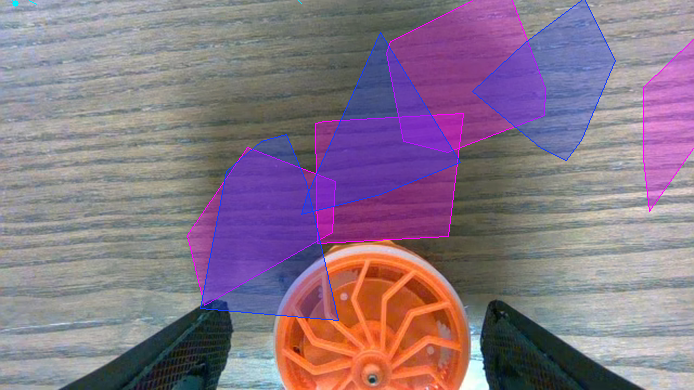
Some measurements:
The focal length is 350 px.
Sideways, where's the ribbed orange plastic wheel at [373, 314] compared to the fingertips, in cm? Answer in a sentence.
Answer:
To line the gripper up with the ribbed orange plastic wheel at [373, 314], it needs to move 0.7 cm to the right.
